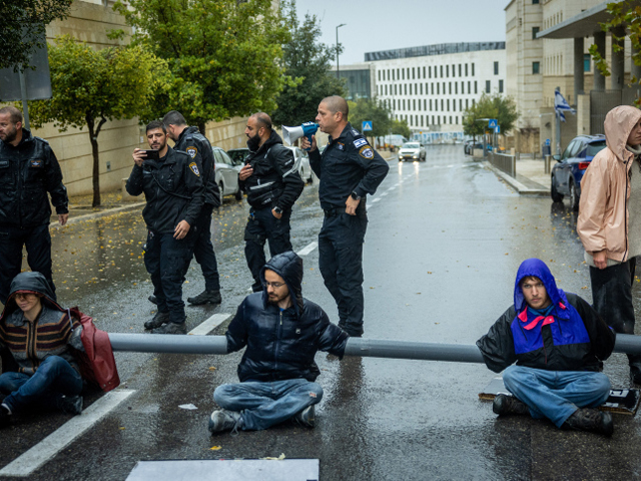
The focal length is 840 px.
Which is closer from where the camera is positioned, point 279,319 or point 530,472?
point 530,472

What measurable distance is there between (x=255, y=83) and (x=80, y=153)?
285 inches

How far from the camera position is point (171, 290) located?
7.29 metres

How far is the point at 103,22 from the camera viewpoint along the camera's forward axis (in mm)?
29094

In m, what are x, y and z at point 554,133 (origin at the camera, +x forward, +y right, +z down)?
(60.59, 16.94, -7.73)

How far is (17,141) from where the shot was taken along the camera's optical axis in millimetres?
7391

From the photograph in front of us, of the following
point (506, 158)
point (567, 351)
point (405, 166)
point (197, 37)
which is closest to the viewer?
point (567, 351)

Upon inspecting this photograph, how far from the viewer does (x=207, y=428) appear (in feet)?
16.4

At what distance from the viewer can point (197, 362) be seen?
643cm

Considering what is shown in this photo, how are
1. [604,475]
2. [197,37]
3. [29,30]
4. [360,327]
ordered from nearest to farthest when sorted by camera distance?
[604,475] → [360,327] → [29,30] → [197,37]

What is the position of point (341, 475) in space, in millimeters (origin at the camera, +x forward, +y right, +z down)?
(4324, 106, 1214)

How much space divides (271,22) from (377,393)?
28513 mm

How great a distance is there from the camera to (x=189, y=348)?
5637 millimetres

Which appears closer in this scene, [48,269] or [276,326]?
[276,326]

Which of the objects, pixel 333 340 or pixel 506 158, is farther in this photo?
pixel 506 158

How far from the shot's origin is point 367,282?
9.80 metres

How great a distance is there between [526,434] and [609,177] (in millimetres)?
1886

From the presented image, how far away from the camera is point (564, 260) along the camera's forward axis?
10953 millimetres

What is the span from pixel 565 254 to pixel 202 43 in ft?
64.5

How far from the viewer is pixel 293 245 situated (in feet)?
43.4

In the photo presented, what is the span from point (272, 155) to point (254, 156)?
0.22 m

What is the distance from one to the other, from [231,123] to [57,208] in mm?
38073

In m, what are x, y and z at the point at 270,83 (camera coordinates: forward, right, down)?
(30.61, -1.81, -5.74)
